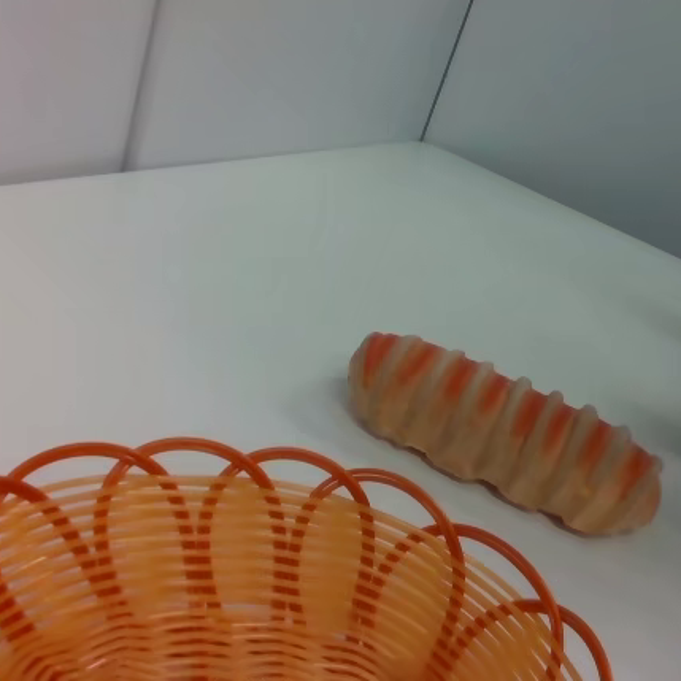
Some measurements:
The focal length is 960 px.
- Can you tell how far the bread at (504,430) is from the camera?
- 37.7 centimeters.
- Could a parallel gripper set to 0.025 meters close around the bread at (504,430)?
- Nope.
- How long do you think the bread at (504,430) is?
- 13.5 centimeters.
